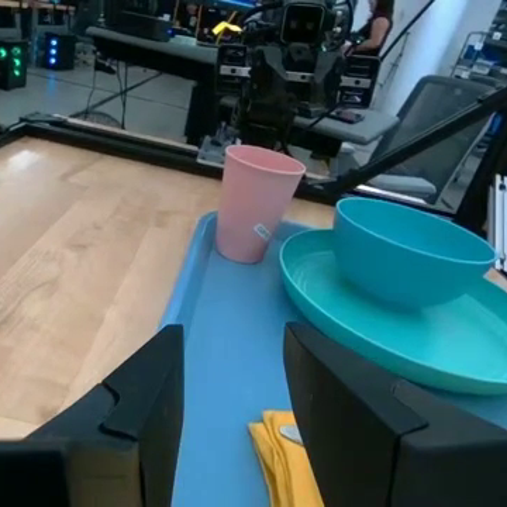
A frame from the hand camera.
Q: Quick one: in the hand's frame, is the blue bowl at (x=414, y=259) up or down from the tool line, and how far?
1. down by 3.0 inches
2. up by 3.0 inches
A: 1
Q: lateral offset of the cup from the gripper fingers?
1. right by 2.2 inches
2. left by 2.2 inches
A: 1
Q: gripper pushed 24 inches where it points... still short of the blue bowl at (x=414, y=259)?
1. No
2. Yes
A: 1
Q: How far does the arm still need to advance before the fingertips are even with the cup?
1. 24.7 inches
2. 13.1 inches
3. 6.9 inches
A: 2
